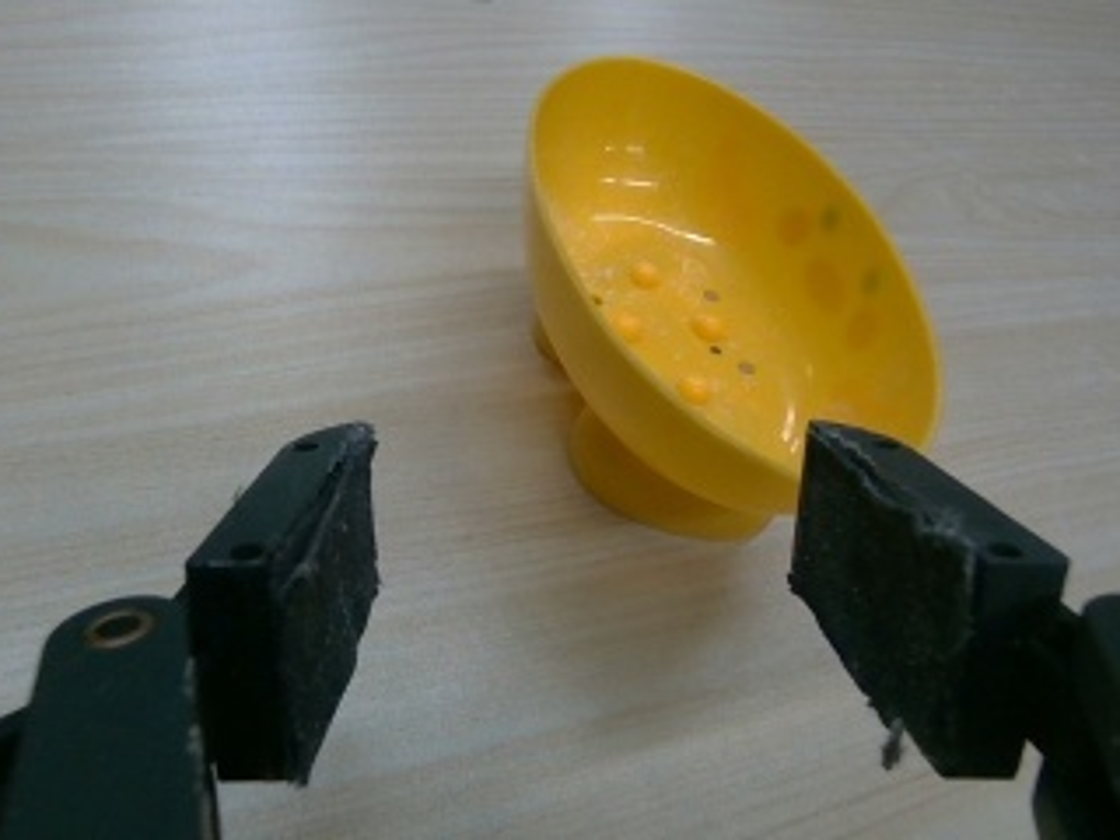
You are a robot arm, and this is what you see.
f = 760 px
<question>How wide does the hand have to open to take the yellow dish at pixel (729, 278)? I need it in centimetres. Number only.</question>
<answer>8.0</answer>
